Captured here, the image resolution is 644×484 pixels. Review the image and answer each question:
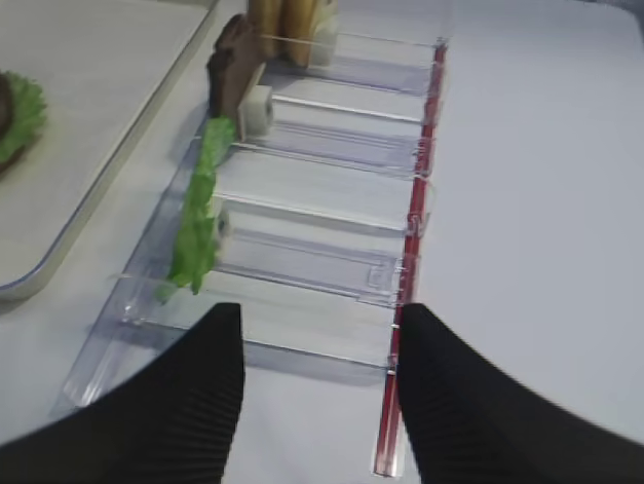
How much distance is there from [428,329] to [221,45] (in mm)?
291

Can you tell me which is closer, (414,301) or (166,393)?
(166,393)

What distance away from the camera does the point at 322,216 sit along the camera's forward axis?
0.368m

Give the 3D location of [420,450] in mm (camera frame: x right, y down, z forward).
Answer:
(20, 41, 102)

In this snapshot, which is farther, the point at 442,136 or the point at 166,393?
the point at 442,136

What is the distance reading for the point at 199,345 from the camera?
9.5cm

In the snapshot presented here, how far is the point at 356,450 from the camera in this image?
27.8 centimetres

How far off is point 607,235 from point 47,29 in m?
0.520

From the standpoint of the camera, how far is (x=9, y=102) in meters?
0.379

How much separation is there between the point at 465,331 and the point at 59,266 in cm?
26.8

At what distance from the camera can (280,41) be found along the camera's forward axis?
417 mm

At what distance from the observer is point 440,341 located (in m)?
0.096

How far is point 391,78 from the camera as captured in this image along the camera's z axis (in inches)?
18.21

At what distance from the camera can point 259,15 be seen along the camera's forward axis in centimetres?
39.6

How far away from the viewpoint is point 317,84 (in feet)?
1.488

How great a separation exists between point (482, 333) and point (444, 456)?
25.1 cm

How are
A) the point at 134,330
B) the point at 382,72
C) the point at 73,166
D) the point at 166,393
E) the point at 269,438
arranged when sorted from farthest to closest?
the point at 382,72 > the point at 73,166 > the point at 134,330 > the point at 269,438 > the point at 166,393

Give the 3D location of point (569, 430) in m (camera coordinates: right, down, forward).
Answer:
(0.032, 0.025, 0.067)

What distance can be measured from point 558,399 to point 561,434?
26.5cm

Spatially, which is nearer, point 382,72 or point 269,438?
point 269,438

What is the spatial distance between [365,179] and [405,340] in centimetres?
29.0

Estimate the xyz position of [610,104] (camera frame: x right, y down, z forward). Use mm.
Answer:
(261, -125, 453)

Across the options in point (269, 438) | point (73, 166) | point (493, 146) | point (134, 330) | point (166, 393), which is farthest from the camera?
point (493, 146)
